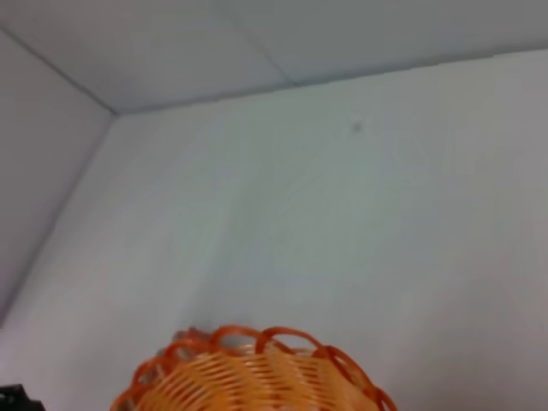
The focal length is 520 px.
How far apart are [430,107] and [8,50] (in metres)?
0.618

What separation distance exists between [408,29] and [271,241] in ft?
0.693

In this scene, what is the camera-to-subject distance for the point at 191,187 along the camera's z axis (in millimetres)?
593

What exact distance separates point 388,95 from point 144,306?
321 mm

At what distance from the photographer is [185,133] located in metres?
0.667

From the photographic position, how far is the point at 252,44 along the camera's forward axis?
0.522 m

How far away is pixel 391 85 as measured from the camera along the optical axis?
468mm

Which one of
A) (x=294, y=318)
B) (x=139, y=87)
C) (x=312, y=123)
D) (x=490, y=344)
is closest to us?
(x=490, y=344)

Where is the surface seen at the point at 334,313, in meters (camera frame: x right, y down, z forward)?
(0.040, 0.079, 0.383)

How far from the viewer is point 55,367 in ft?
1.956

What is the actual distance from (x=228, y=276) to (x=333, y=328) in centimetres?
13.4

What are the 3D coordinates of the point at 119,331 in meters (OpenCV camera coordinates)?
(-0.168, 0.131, 0.547)

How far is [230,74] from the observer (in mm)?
594

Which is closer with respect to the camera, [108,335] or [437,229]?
[437,229]

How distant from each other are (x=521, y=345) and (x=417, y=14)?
252 millimetres

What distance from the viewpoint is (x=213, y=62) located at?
585 mm

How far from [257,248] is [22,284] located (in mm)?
464

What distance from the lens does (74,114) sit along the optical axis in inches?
32.46

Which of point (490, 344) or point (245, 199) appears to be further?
point (245, 199)

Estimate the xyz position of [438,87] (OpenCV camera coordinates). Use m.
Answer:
(0.132, -0.099, 0.433)

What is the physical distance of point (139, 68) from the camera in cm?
67.6

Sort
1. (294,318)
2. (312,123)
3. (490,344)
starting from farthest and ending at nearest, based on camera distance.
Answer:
(312,123) > (294,318) > (490,344)

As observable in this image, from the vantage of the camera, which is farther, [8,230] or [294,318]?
[8,230]
